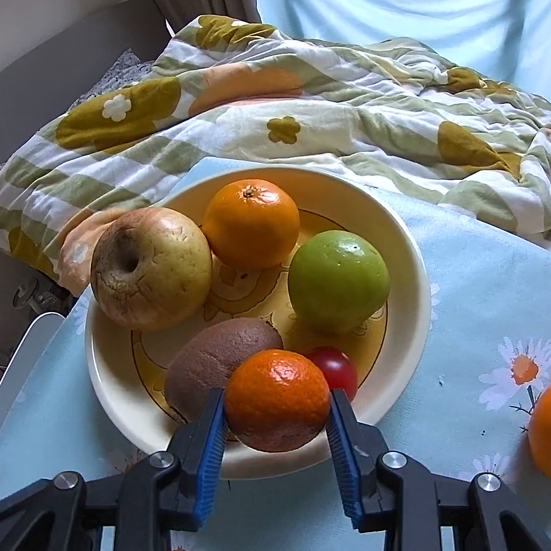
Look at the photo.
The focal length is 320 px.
Query: In the actual world, the kiwi at (216, 364) is how far from the wrinkled apple at (150, 269)?
Result: 5.7 centimeters
Query: Could you tell me the width of the small mandarin?
Result: 3.6 centimeters
Query: Estimate how far from the lens the cherry tomato is.
Result: 14.4 centimeters
Query: Give me the range from the camera to the small mandarin.
Result: 10.1 centimeters
Query: In the actual world, the cherry tomato at (335, 366) is how far from the cream plate at (416, 284)?
Result: 6.0 centimeters
Query: Depth comparison between the wrinkled apple and the rumpled flowered quilt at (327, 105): which is farther?
Result: The rumpled flowered quilt
Query: Checking: how far is the blue daisy tablecloth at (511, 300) from my camera right now?
Result: 17.4 centimeters
